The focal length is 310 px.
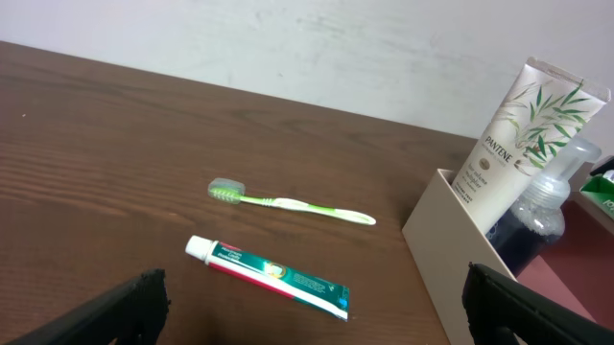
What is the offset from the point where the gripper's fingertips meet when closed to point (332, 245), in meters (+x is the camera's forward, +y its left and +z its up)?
(0.226, -0.024, -0.041)

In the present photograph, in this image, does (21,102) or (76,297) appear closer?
(76,297)

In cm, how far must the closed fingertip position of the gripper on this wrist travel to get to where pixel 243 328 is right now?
16.7

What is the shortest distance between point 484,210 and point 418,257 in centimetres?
8.9

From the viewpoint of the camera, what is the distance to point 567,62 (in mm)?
576

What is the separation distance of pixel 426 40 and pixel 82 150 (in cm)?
53.8

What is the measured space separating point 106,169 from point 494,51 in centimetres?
63.3

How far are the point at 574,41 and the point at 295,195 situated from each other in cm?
58.5

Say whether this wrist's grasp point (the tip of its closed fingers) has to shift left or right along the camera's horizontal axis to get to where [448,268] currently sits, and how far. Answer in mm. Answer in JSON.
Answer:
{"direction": "right", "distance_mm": 121}

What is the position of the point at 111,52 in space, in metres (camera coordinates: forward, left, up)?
(0.525, 0.338, 0.207)

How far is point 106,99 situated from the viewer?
44.4 cm

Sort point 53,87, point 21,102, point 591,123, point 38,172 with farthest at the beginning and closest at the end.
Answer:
point 591,123 → point 53,87 → point 21,102 → point 38,172

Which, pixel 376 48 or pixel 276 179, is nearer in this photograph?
pixel 276 179

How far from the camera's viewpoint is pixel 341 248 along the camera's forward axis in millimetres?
322

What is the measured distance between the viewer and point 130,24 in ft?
1.64

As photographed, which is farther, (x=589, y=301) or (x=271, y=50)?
(x=271, y=50)

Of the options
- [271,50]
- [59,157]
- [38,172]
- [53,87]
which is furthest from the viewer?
[271,50]

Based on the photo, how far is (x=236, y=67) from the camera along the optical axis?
21.74 inches

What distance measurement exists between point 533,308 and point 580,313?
0.36m

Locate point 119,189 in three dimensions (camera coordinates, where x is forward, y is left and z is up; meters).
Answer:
(0.314, 0.194, -0.016)

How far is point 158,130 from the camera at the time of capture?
413 millimetres

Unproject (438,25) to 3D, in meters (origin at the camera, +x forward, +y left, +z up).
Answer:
(0.525, -0.219, 0.251)

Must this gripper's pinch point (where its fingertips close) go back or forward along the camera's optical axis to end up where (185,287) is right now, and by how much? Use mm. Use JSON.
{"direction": "forward", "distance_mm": 152}

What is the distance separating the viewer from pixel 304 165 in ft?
1.41

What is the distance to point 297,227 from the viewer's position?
33.2 centimetres

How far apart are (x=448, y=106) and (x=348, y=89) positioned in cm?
20.7

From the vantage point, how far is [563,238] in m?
0.36
